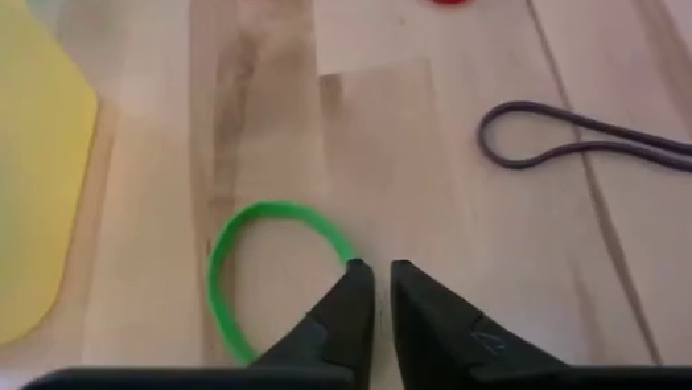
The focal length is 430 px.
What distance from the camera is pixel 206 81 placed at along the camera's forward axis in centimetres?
18.0

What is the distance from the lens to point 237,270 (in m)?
0.14

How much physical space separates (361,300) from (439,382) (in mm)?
21

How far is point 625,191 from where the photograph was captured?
133 mm

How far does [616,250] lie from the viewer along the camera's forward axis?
0.13m

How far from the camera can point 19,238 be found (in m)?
0.13

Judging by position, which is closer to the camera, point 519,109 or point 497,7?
point 519,109

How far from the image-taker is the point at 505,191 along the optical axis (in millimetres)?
140

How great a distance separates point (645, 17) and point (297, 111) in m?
0.13

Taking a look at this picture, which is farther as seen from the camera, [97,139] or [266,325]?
[97,139]

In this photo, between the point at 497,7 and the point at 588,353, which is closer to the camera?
the point at 588,353

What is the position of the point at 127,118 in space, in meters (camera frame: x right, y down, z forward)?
(-0.092, -0.032, 0.179)

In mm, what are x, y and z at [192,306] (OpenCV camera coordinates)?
(-51, 37, 141)

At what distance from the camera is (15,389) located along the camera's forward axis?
139mm

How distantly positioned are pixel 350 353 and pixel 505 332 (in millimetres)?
26

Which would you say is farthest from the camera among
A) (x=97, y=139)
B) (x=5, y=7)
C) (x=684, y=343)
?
(x=97, y=139)

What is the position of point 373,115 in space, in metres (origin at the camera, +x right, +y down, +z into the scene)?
(0.010, -0.029, 0.160)

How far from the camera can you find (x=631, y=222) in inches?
5.09

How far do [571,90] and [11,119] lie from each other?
18.7 cm

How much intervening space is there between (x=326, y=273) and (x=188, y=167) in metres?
0.07

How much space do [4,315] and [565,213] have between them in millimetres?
178

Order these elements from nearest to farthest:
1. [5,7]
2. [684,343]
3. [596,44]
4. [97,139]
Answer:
[684,343], [5,7], [596,44], [97,139]

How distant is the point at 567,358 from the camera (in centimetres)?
11.7
